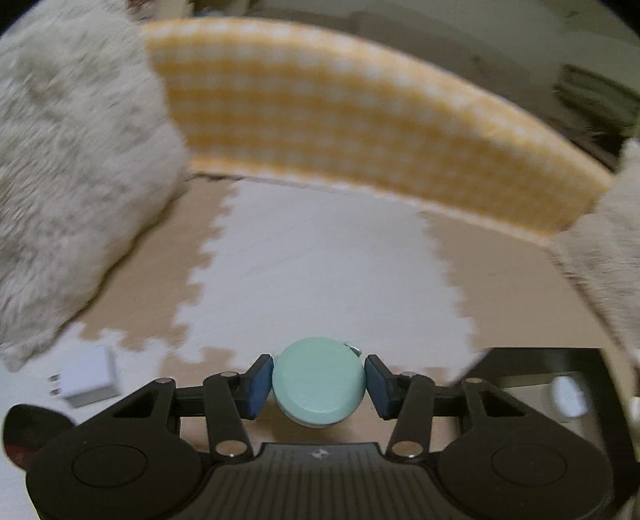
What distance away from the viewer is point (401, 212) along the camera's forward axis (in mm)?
438

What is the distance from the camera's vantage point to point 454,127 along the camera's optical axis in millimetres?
327

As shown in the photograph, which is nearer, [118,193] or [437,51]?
[118,193]

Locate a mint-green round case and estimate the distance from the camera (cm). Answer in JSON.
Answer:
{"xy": [318, 381], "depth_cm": 13.3}

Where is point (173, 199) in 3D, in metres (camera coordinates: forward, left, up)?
(0.347, 0.192, 0.122)

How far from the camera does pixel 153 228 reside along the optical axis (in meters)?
0.310

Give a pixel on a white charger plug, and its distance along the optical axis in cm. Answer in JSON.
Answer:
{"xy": [90, 378], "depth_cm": 16.0}

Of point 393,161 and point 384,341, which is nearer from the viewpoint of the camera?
point 384,341

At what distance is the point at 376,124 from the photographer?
343 millimetres

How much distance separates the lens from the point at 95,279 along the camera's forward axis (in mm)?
215

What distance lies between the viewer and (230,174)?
417 millimetres

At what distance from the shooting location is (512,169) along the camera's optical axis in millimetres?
369

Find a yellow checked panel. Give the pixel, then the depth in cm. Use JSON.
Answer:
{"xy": [361, 119], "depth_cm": 34.0}

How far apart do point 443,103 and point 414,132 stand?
59 mm

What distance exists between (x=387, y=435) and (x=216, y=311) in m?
0.177

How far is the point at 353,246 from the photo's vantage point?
354 mm

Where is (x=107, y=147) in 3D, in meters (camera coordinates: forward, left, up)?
(0.192, 0.187, 0.127)

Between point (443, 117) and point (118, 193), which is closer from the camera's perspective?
point (118, 193)

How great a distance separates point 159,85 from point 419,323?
16.05 inches

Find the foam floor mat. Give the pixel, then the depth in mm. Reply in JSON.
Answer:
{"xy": [320, 260], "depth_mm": 326}

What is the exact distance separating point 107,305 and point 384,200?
0.405 meters
